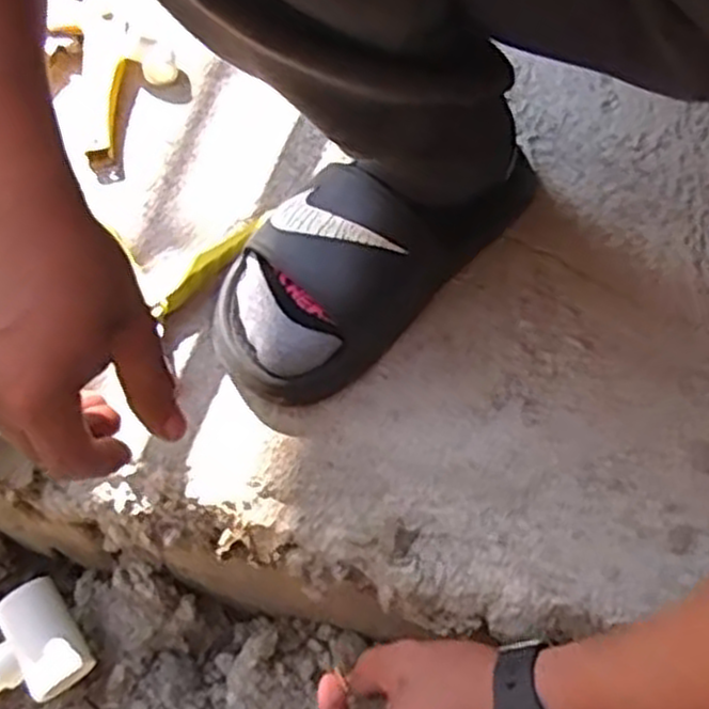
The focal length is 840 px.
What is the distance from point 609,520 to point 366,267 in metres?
0.199

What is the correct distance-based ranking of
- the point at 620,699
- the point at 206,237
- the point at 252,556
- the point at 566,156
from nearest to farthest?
the point at 620,699 < the point at 252,556 < the point at 206,237 < the point at 566,156

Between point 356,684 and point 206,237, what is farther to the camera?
point 206,237

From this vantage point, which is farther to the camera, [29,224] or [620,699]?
[620,699]

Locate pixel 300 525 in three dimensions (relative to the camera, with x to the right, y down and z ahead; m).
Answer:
(-0.033, 0.097, 0.500)

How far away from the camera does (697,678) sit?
0.364 meters

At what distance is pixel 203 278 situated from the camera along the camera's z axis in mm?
558

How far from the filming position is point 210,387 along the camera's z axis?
538 millimetres

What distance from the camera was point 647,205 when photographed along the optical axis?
629mm

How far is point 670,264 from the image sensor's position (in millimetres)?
609

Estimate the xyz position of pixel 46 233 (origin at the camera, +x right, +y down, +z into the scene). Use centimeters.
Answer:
(-13.0, -5.1, 33.8)

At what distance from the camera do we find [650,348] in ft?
1.870

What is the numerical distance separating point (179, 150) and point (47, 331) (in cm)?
33.0

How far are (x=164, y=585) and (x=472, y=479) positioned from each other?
0.233m

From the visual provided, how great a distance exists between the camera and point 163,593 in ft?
1.940

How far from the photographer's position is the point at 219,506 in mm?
501

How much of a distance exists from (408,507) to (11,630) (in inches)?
10.94

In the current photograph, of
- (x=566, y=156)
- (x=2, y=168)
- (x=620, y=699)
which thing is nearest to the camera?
(x=2, y=168)

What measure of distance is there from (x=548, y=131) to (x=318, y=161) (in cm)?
18.5

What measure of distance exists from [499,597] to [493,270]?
0.215m

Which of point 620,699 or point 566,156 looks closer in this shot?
point 620,699

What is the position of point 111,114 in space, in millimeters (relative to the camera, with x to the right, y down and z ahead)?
(-196, -194, 642)

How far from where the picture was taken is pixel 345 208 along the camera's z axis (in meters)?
0.523
